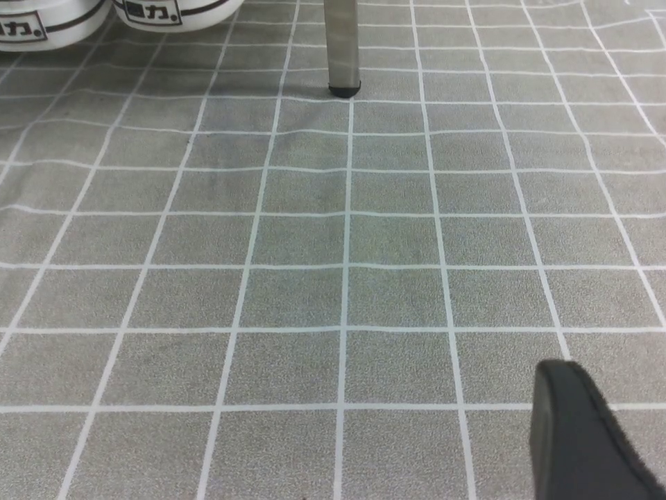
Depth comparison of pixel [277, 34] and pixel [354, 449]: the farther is pixel [277, 34].
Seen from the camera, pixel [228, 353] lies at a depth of 277 mm.
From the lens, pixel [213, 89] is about 441 mm away.
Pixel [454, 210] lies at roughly 343 mm from the camera.
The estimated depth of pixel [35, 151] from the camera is 391 mm.
